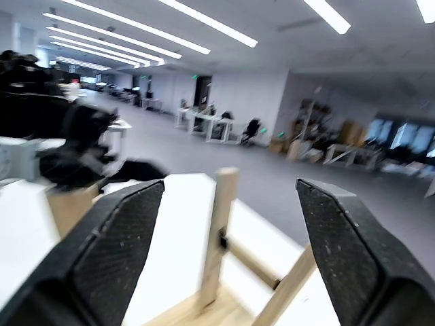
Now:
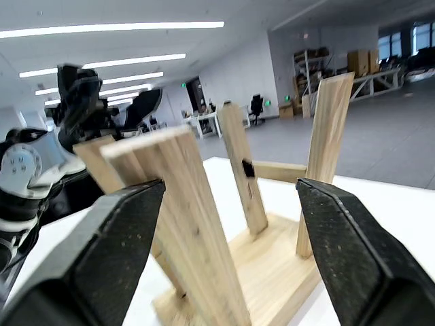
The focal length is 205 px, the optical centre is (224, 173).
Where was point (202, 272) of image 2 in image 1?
out of view
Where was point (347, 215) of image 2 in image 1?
on the gripper
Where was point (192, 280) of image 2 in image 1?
out of view
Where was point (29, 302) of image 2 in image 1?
on the gripper
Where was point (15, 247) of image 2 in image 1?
out of view
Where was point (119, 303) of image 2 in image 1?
on the gripper
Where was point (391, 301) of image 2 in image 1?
on the gripper
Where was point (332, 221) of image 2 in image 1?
on the gripper
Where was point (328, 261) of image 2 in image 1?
on the gripper
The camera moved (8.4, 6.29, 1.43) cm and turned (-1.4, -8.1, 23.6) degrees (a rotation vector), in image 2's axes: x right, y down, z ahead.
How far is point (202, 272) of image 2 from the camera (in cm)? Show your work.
Match in image 1: out of view, so can't triangulate
Depth ≈ 14.3 cm
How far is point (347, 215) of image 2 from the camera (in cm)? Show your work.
Match in image 1: it moves with the camera, so can't triangulate
Depth ≈ 6.3 cm
